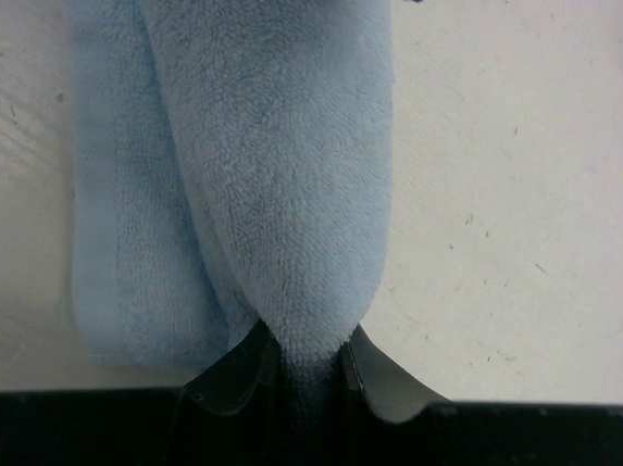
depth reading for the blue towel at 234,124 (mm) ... 131
